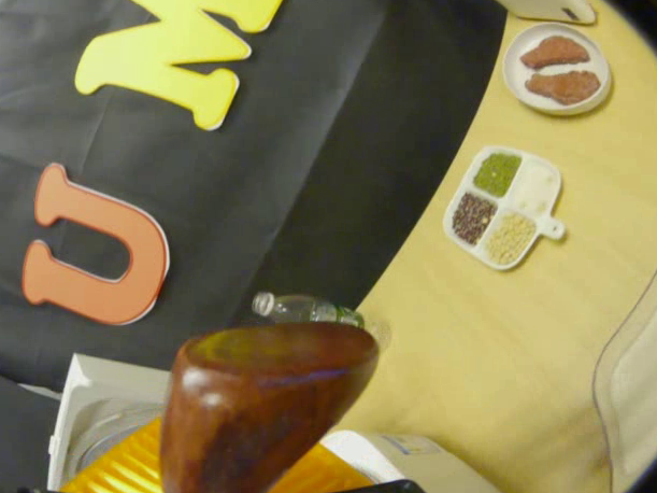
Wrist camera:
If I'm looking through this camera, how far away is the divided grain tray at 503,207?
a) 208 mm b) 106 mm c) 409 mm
c) 409 mm
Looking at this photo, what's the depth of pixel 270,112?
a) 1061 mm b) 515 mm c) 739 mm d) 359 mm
b) 515 mm
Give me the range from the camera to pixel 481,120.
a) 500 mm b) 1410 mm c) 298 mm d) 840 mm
a) 500 mm
